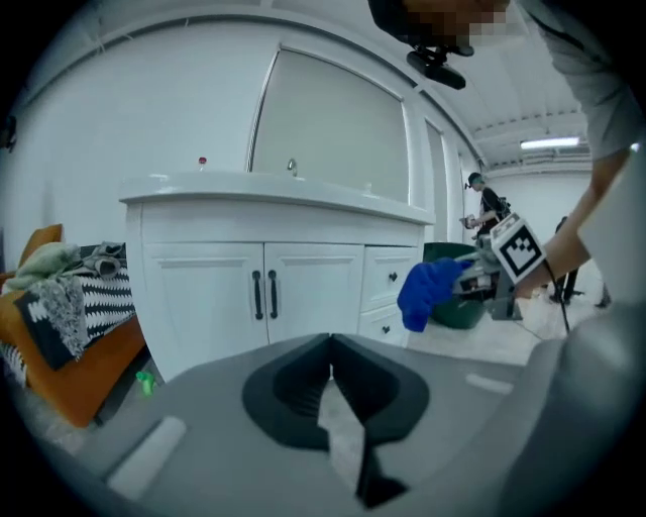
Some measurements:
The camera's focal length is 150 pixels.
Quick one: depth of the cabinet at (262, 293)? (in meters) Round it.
The depth is 0.34 meters.
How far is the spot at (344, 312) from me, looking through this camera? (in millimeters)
458 millimeters, roughly.
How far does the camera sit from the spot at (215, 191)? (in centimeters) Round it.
I'd estimate 24 centimeters.
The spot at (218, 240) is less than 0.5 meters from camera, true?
Yes
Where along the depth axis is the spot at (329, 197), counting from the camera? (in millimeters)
Looks like 346 millimeters.
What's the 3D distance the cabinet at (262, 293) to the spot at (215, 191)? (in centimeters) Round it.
Roughly 25 centimeters in a straight line.
